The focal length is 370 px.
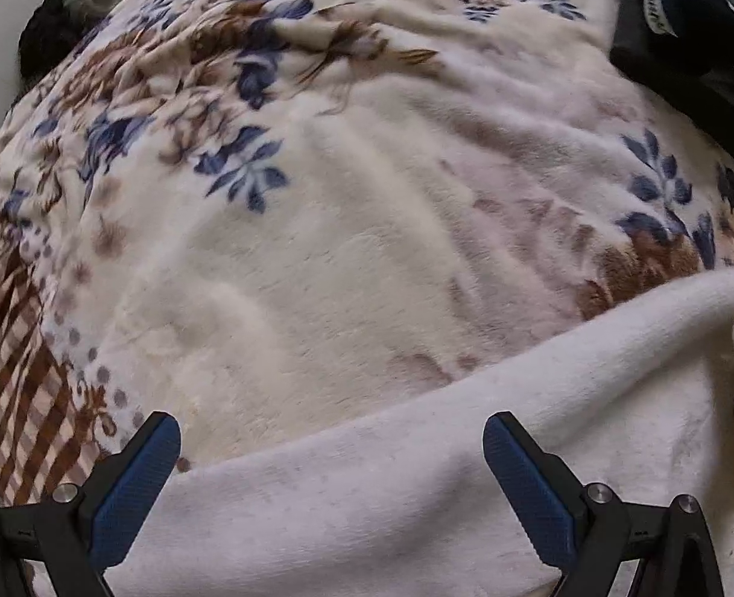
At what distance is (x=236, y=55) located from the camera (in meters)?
0.225

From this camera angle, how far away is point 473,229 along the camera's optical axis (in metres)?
0.174

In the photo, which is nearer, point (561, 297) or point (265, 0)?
point (561, 297)

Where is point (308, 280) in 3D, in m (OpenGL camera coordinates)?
(-0.028, 0.008, -0.175)

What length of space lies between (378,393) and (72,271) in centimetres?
21.5

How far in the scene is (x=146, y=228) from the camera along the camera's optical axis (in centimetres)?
19.4

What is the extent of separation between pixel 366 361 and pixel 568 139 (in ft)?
0.572

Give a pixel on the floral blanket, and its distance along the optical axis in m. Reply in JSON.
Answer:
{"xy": [327, 210], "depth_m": 0.183}

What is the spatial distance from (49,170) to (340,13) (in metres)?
0.296

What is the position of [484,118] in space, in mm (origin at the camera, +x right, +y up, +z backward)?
(70, 104, -190)

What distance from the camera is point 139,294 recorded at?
0.600 feet

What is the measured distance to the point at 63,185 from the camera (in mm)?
224

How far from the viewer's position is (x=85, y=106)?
270 mm

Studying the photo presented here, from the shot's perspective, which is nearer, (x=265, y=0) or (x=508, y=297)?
(x=508, y=297)

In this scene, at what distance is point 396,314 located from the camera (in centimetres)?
16.7

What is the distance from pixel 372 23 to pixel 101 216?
23.2 centimetres

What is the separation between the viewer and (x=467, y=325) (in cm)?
16.3
